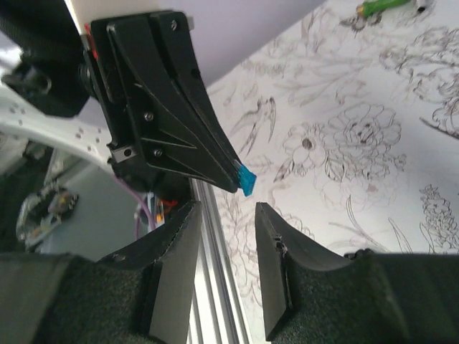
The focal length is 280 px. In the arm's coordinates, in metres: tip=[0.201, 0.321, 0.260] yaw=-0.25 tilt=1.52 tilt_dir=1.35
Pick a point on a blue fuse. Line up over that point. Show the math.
Blue fuse: at (245, 180)
Spot straight below the gripper: (337, 300)
Gap right in the picture ≈ 0.007 m, after correcting for the viewing angle (in raw pixels, the point is left of the landing spot)
Gap up in the picture ≈ 0.026 m
Picture right, in the arm's axes = (cos(yaw), sin(yaw)) = (cos(-0.25), sin(-0.25)) = (0.969, -0.247)
Picture up, in the arm's axes = (-sin(yaw), cos(yaw)) = (0.247, 0.969)
Move = gap right × picture right + gap up × picture up = 0.007 × (0.969, -0.247) + 0.026 × (0.247, 0.969) = (0.013, 0.023) m
New position = tip + move = (0.201, 0.321) + (0.013, 0.023) = (0.214, 0.344) m
Length of the move = √(0.013² + 0.023²) = 0.026 m
Already lined up (within 0.02 m)? 0.026 ≥ 0.02, so no
